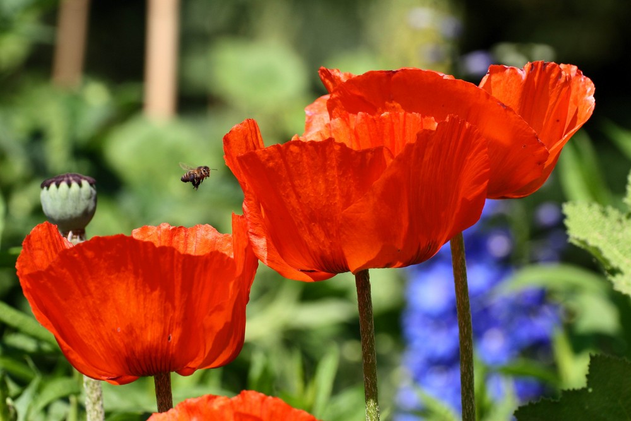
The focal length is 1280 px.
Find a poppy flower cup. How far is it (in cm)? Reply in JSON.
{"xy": [489, 107], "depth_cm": 54.8}
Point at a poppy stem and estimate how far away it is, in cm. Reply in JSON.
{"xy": [163, 391], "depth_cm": 54.4}
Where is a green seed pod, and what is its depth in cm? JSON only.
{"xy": [69, 202], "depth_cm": 59.4}
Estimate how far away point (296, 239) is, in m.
0.546
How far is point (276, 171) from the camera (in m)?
0.526
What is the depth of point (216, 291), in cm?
52.7
